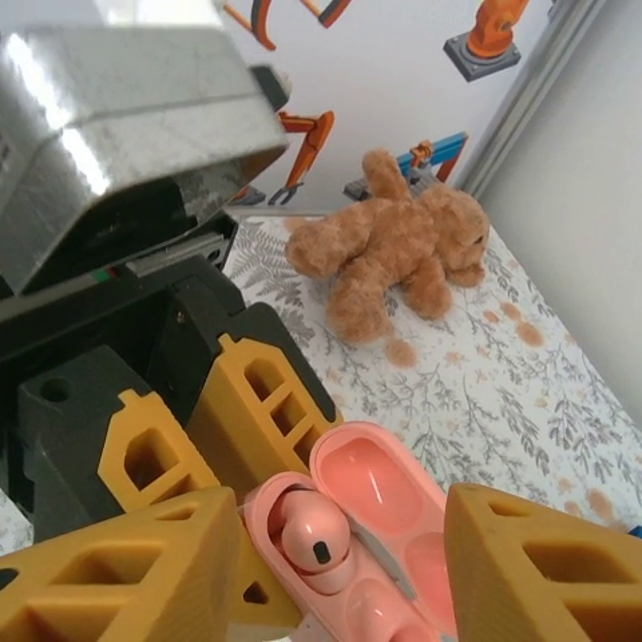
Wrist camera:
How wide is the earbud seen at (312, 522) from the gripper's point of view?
1.6 cm
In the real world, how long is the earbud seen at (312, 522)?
2.4 cm
